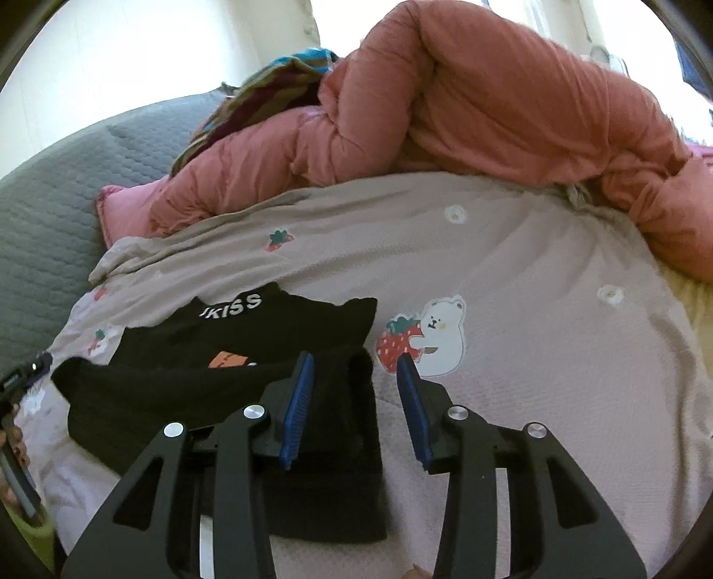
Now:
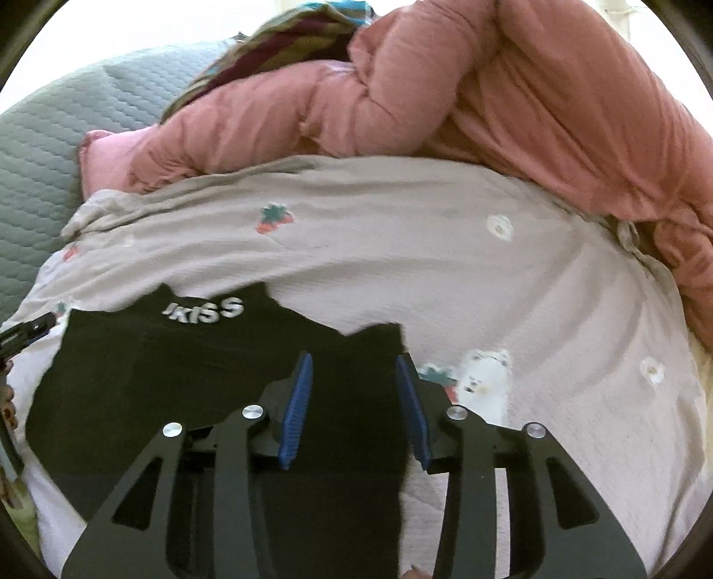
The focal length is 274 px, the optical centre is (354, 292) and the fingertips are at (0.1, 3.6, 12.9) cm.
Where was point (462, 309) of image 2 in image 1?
[424, 275]
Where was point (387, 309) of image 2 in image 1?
[369, 284]
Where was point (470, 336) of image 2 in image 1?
[433, 293]
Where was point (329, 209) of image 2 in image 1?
[322, 226]
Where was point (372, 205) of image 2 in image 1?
[355, 218]
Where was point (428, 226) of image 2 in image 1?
[398, 224]
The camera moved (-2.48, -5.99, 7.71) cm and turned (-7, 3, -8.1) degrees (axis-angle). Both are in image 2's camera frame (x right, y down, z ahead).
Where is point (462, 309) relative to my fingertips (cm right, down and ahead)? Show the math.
In image 1: (424, 275)
Lens distortion: small
Without the rotation = (424, 275) rotated by (7, -3, 8.1) degrees = (414, 251)
Parallax in y = 251 - 309 = -58 px
Pixels from centre = 251 - 292 = -41 px
Depth = (focal length × move down - pixels from centre × move ahead) / parallax = (274 × (-5.99) - (-41) × 7.71) / (-58) = (-1641.26 - (-316.11)) / (-58) = -1325.15 / (-58) = 22.8 cm
Right of the camera ≈ 9.5 cm
Down from the camera ≈ 1.5 cm
Offset = (right, down, depth) - fingertips = (9.5, 1.5, 22.8) - (0.1, 3.6, 12.9) = (9.4, -2.1, 9.9) cm
Between the fingers? no
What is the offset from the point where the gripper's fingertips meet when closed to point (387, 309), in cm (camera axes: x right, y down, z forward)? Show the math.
In image 1: (369, 284)
Lens distortion: small
Without the rotation = (369, 284) rotated by (7, -3, 8.1) degrees = (358, 252)
Parallax in y = 252 - 309 = -57 px
Pixels from centre = 252 - 292 = -40 px
Depth = (focal length × move down - pixels from centre × move ahead) / parallax = (274 × (-5.99) - (-40) × 7.71) / (-57) = (-1641.26 - (-308.4)) / (-57) = -1332.86 / (-57) = 23.4 cm
Right of the camera = (x - centre x) × depth / focal length = (387 - 354) × 23.4 / 274 = 2.8 cm
Down from the camera = (y - centre y) × depth / focal length = (309 - 292) × 23.4 / 274 = 1.5 cm
Offset = (right, down, depth) - fingertips = (2.8, 1.5, 23.4) - (0.1, 3.6, 12.9) = (2.7, -2.1, 10.5) cm
Between the fingers? no
